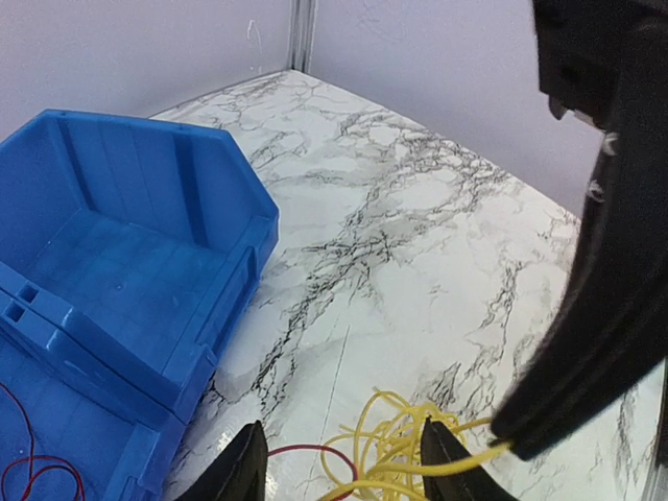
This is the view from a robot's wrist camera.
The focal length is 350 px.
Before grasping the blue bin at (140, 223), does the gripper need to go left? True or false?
true

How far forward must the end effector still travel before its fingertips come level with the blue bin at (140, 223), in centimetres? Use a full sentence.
Ignoring sideways offset, the blue bin at (140, 223) is ahead of the fingertips along the tool axis by 20.6 cm.

